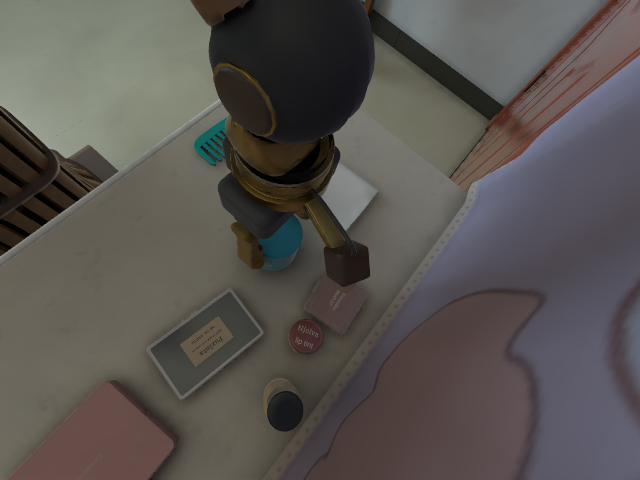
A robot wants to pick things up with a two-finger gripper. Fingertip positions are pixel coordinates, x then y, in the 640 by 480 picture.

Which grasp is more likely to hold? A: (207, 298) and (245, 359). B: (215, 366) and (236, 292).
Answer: A

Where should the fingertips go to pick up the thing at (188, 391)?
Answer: [[185, 307], [232, 375]]

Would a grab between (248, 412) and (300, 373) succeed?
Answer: Yes

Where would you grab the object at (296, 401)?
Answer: [[262, 432], [299, 378]]

